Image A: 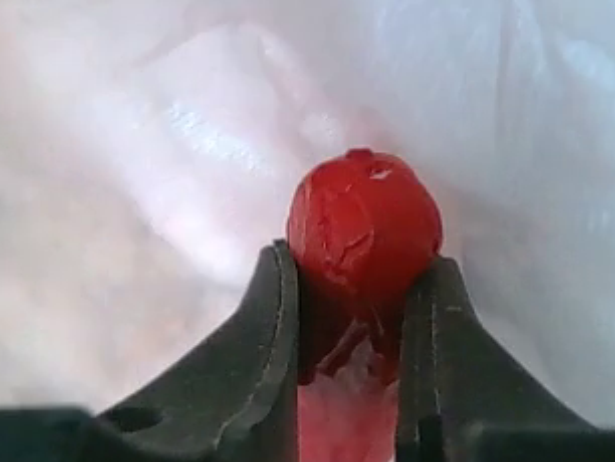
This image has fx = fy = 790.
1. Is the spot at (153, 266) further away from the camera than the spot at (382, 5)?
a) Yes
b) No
a
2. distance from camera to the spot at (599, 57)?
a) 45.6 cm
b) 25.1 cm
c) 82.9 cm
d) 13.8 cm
d
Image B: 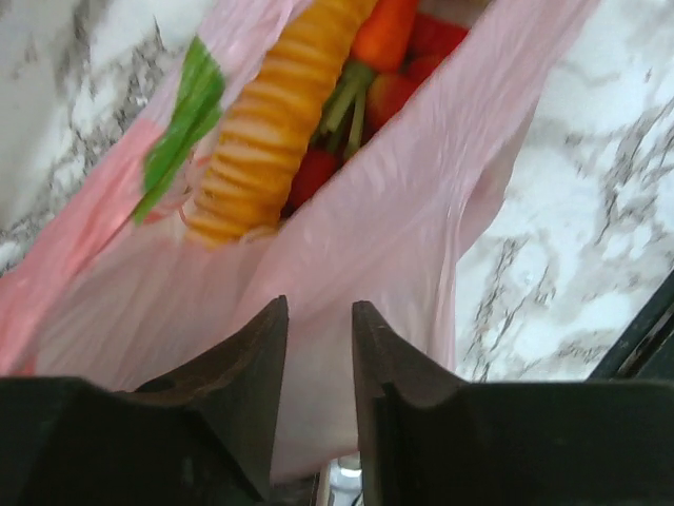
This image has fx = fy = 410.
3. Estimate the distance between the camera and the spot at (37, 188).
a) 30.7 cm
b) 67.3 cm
a
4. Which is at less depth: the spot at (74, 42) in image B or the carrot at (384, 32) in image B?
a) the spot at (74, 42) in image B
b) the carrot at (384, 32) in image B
b
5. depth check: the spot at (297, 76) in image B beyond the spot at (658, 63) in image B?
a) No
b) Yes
a
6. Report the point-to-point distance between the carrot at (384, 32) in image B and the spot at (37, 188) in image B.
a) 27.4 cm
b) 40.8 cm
a
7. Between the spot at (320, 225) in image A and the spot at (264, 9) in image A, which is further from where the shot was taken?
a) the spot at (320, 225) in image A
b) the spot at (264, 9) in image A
b
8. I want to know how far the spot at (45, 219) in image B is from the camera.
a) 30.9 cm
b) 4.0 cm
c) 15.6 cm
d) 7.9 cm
a
